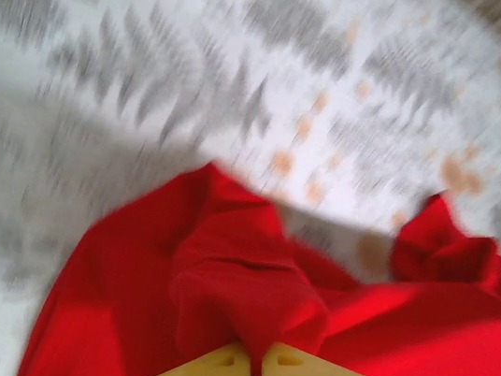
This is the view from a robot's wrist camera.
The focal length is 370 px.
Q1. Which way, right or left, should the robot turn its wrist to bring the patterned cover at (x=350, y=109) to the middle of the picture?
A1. Right.

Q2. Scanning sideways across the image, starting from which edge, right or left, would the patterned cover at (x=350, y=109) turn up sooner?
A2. Right.

